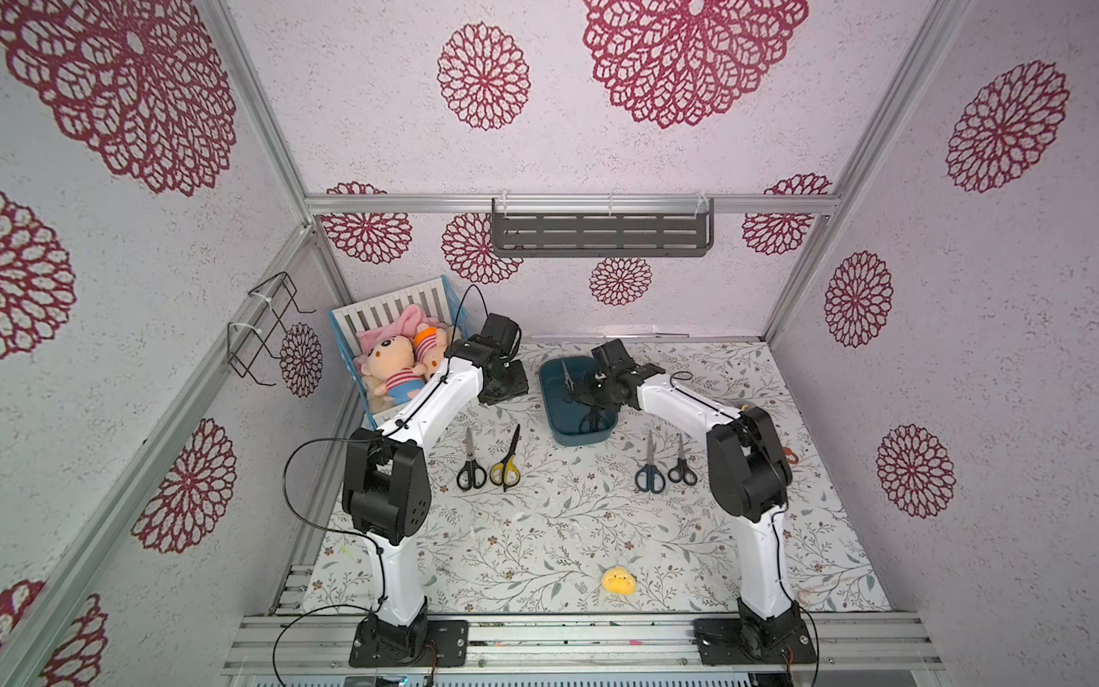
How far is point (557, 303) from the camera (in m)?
1.205
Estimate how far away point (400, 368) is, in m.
0.985
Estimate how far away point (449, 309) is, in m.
1.162
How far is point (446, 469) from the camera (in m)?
0.980
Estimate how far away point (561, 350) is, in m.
1.224
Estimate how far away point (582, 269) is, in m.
1.140
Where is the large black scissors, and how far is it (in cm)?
(472, 474), 96.8 cm
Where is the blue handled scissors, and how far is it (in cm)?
(648, 478), 96.2 cm
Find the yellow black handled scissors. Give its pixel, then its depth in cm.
(506, 473), 96.7 cm
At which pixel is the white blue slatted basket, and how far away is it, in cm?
(391, 343), 99.5 cm
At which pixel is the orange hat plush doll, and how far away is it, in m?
(430, 343), 1.042 m
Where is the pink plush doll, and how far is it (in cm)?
(386, 354), 98.5 cm
